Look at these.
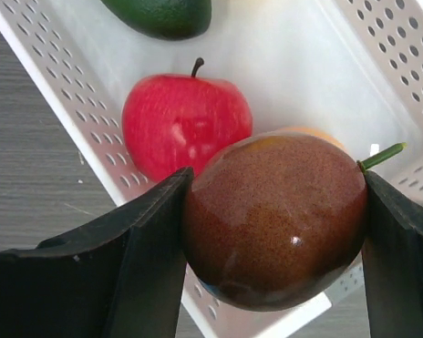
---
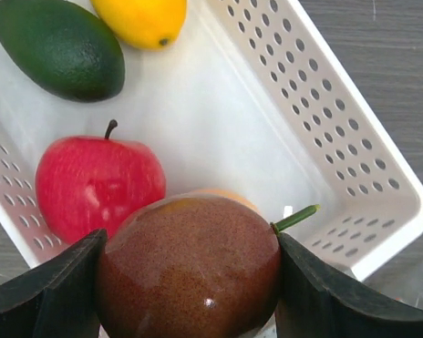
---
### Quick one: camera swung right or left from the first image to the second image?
right

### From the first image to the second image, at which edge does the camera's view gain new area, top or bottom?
top

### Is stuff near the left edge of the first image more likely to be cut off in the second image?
yes

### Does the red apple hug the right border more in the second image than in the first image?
no

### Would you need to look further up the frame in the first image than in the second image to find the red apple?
yes

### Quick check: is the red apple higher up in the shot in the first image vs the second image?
yes

